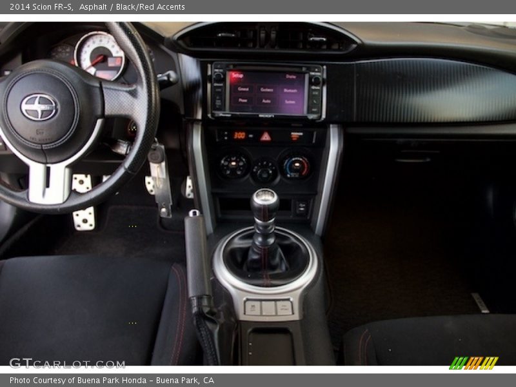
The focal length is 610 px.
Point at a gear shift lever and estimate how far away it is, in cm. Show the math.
Position in the image: (265, 234)
Edge pixels: (264, 188), (266, 271)
Apparent span = √((266 - 264)² + (271 - 188)²) = 83 px
Real span ≈ 13.9 cm
Distance = focal length × real span / apparent span = 610 × 13.9 / 83 = 102.2 cm
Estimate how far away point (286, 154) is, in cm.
116.1
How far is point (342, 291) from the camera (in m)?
1.335
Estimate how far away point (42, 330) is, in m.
0.928
